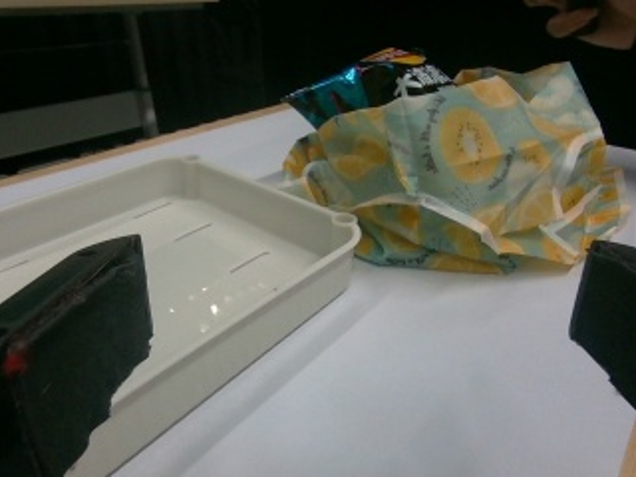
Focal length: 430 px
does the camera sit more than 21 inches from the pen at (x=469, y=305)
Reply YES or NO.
Not in this picture
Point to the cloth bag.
(x=485, y=169)
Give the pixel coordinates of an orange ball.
Not in frame
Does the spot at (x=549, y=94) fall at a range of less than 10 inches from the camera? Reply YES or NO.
NO
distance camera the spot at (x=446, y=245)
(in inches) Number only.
10.9
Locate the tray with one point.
(x=326, y=229)
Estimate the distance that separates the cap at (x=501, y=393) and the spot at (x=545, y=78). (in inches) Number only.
Cap not found
